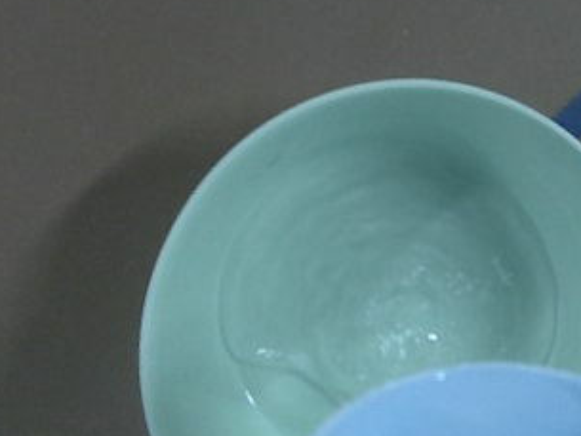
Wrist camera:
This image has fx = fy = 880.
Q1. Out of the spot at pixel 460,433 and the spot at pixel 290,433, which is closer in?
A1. spot at pixel 460,433

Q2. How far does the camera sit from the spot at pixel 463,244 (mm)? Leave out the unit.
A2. 232

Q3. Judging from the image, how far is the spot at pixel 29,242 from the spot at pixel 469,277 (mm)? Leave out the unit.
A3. 115

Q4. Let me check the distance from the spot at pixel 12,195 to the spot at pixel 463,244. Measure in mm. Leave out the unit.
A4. 117

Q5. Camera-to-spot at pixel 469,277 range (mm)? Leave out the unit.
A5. 233

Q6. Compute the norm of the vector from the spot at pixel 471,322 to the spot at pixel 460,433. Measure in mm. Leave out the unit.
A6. 85

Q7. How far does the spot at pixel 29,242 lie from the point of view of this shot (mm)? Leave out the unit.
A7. 237

